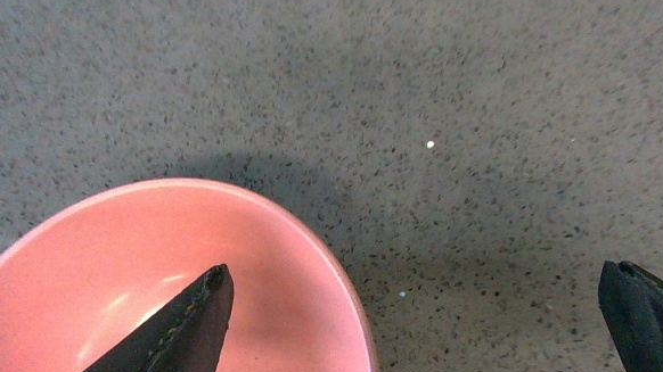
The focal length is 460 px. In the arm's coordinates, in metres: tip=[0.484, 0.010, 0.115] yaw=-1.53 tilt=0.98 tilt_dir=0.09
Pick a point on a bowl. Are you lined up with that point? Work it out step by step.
Bowl: pixel (87, 275)
Spot straight below the gripper: (400, 328)
Offset right in the image ≈ -0.116 m
Offset up in the image ≈ 0.014 m
Image right, in the arm's axes = (cos(yaw), sin(yaw)) = (cos(-1.53), sin(-1.53)) = (0.041, -0.999)
Image up, in the arm's axes = (-sin(yaw), cos(yaw)) = (0.999, 0.041)
Move = offset right × image right + offset up × image up = -0.116 × (0.041, -0.999) + 0.014 × (0.999, 0.041) = (0.009, 0.116) m
Goal = tip + move = (0.484, 0.010) + (0.009, 0.116) = (0.493, 0.126) m
Length of the move = √(0.009² + 0.116²) = 0.116 m
Lined up (within 0.02 m)? 0.116 ≥ 0.02, so no
